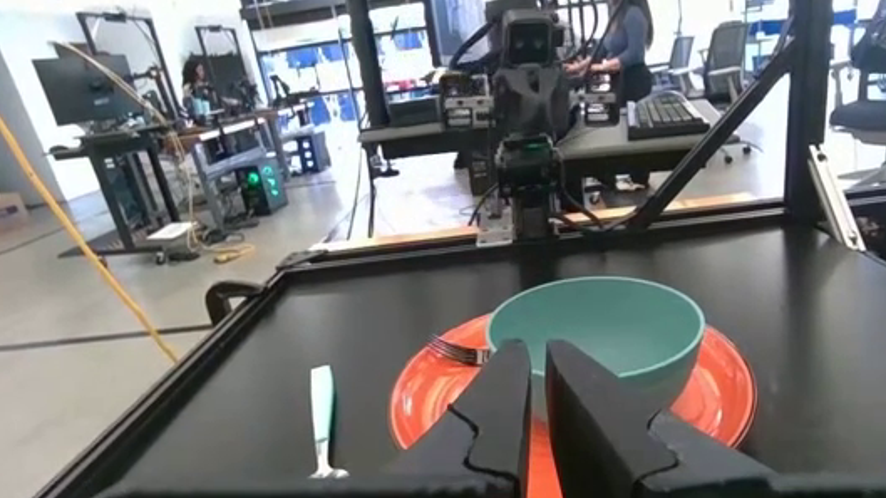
depth at the teal-green bowl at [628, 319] (cm): 42
fingers to the fork at [458, 352] forward along the gripper's pointing direction (cm): 32
lateral correction for the teal-green bowl: right
required lateral move for the fork at [458, 352]: left
